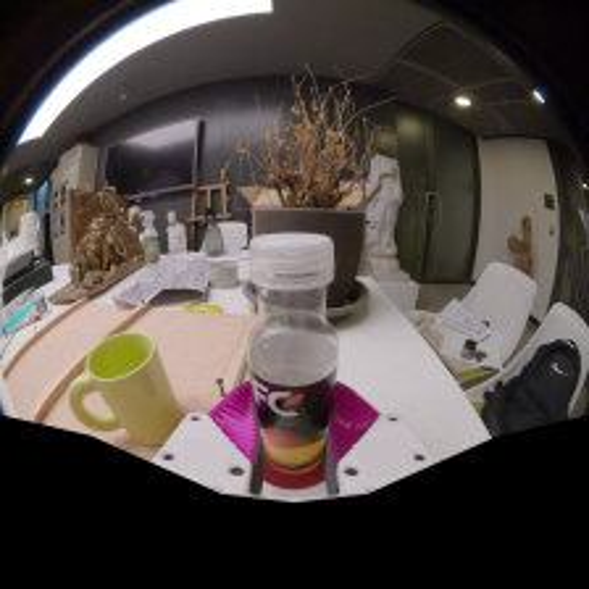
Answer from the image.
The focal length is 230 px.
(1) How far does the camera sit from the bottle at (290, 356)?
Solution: 9.8 cm
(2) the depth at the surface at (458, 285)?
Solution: 307.4 cm
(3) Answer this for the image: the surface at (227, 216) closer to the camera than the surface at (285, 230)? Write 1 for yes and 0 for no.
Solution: 0
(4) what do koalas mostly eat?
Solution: eucalyptus leaves
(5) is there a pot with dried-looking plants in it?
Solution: yes, there is
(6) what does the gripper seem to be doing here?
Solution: it seems to be picking up or placing a clear plastic bottle on the table.
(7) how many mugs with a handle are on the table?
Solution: just one
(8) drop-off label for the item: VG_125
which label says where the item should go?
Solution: the item should go to VG_125.
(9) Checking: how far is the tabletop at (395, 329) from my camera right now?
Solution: 40.1 cm
